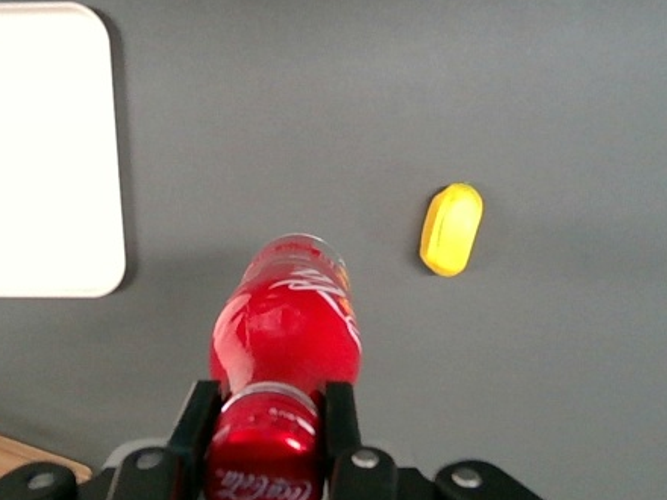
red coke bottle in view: Yes.
